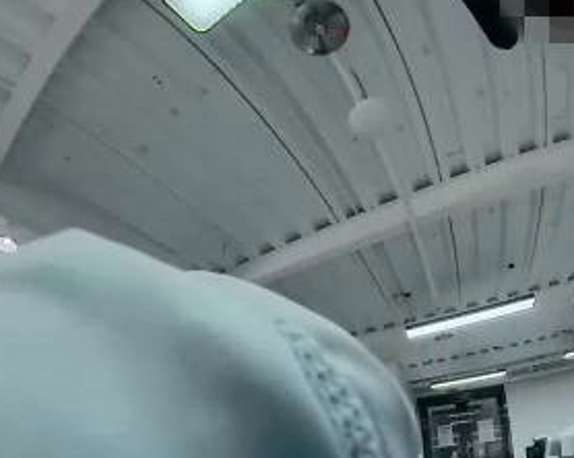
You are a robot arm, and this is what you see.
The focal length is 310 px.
1. Out of point (x=411, y=283) and point (x=372, y=188), which one is the farther away?
point (x=411, y=283)
2. What is the true 3D distance from point (x=447, y=271) to point (x=463, y=188)?
1.15 m
3. What is the depth value of point (x=447, y=271)?
2.87 m
4. Which is nearer to the camera, would you say: point (x=463, y=188) or point (x=170, y=77)?
point (x=170, y=77)
